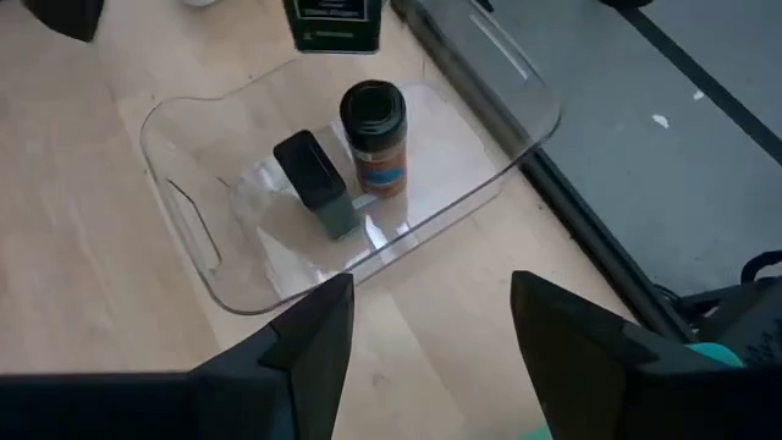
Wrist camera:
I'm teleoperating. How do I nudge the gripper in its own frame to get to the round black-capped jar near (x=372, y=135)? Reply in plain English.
Shift 1 inch left, 1 inch up and 6 inches forward.

